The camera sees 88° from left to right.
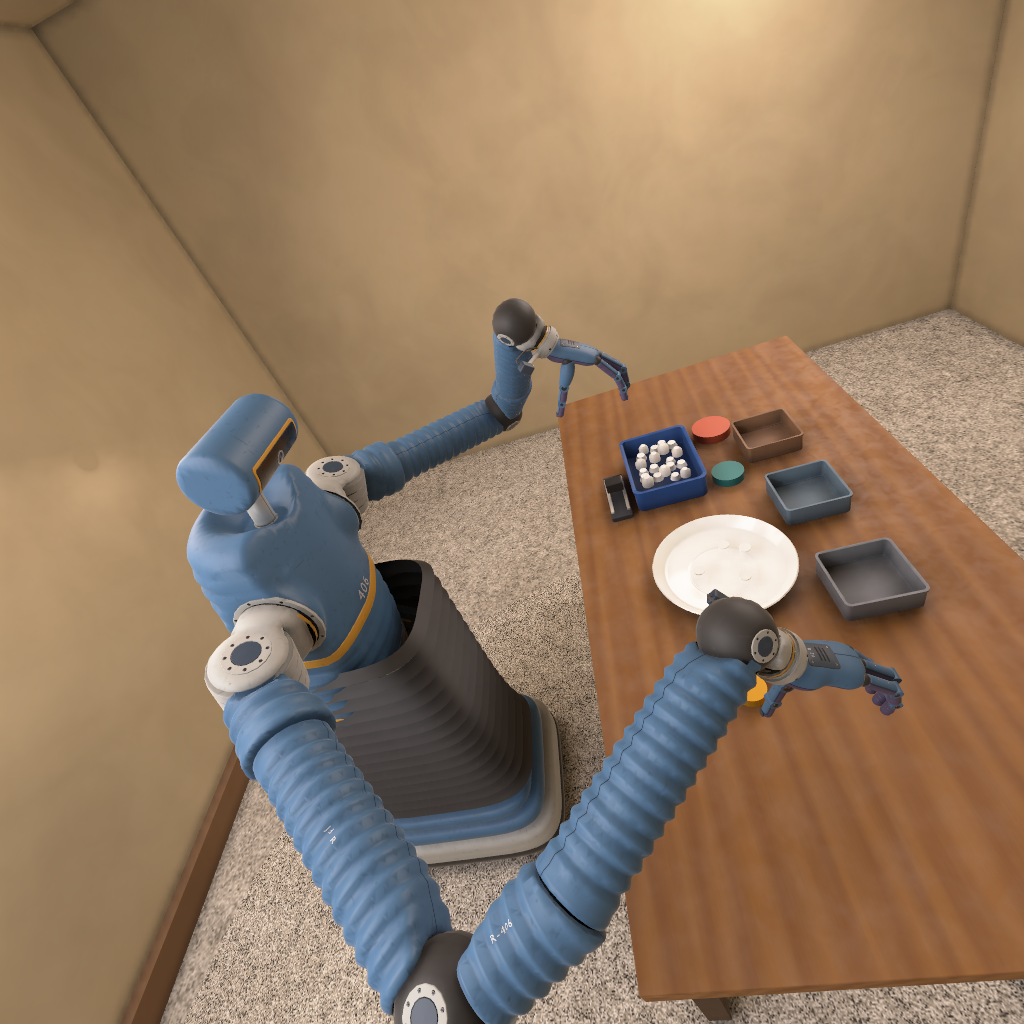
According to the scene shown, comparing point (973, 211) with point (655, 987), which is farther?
point (973, 211)

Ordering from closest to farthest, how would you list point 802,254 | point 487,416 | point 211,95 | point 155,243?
1. point 487,416
2. point 211,95
3. point 155,243
4. point 802,254

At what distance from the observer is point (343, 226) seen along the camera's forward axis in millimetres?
2442

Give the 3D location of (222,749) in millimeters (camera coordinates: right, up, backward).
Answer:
(-1092, -896, -1979)

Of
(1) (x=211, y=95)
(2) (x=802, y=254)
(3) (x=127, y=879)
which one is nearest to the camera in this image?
(3) (x=127, y=879)

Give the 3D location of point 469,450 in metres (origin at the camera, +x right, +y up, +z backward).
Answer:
(-0.262, 0.379, -3.238)

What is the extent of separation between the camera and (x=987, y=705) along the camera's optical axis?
0.72m

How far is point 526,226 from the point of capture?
2.44 m

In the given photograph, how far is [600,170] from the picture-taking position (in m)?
2.31

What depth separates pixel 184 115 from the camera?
2176 mm

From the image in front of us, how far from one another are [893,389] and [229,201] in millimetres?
3135

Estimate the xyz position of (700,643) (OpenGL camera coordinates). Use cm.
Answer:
(21.3, -14.8, -59.2)

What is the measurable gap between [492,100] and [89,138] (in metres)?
1.65

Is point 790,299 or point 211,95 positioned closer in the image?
point 211,95

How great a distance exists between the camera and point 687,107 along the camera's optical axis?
7.104 feet

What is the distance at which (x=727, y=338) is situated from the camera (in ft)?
9.15

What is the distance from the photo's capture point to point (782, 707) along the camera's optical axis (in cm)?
80.8

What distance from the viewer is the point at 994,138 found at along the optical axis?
2171 mm

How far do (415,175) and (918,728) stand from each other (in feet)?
8.48

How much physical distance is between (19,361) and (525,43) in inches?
83.60

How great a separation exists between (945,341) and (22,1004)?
402.0 cm

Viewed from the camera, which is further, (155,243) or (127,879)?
(155,243)

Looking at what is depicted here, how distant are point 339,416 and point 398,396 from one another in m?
0.39
